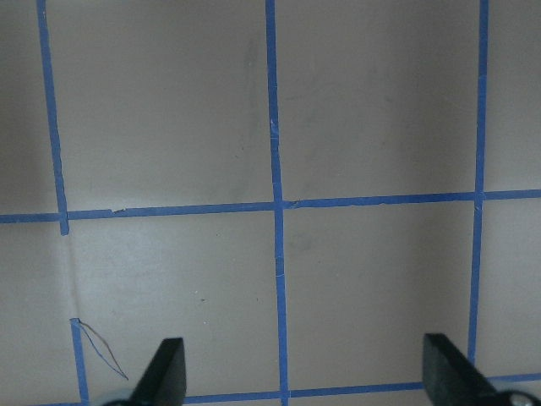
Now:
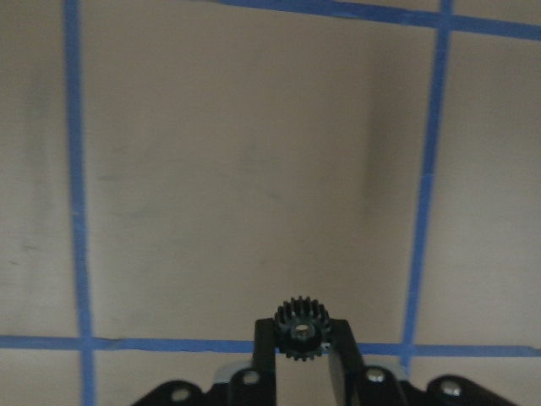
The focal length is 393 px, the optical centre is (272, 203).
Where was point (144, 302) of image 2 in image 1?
[312, 175]
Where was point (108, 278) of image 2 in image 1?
[291, 161]
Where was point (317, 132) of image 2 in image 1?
[410, 57]
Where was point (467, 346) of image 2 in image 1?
[520, 191]
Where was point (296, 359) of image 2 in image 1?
on the gripper
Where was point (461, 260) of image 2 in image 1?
[510, 131]
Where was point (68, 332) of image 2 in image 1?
[267, 199]
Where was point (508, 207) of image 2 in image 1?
[537, 93]
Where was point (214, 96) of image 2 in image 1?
[348, 41]
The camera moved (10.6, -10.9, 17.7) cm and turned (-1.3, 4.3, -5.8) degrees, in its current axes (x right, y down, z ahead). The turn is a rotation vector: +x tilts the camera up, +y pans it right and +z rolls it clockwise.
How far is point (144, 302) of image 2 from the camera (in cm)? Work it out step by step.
Same point in image 1: (312, 175)
Lens distortion: small
With the camera's turn undone = (312, 175) rotated by (1.3, -4.3, 5.8) degrees = (286, 169)
Shift in x = 286 − 144 = 142 px
Pixels from centre = 286 − 272 = 14 px
Depth = (focal length × move right − pixels from centre × move ahead) / shift = (393 × 10.6 − 14 × 17.7) / 142 = (4165.8 − 247.8) / 142 = 3918 / 142 = 27.6 cm
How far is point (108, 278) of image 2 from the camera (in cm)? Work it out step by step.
Same point in image 1: (291, 161)
Lens distortion: small
With the camera's turn undone = (291, 161) rotated by (1.3, -4.3, 5.8) degrees = (266, 153)
Shift in x = 266 − 108 = 158 px
Pixels from centre = 266 − 272 = -6 px
Depth = (focal length × move right − pixels from centre × move ahead) / shift = (393 × 10.6 − (-6) × 17.7) / 158 = (4165.8 − (-106.2)) / 158 = 4272 / 158 = 27.0 cm
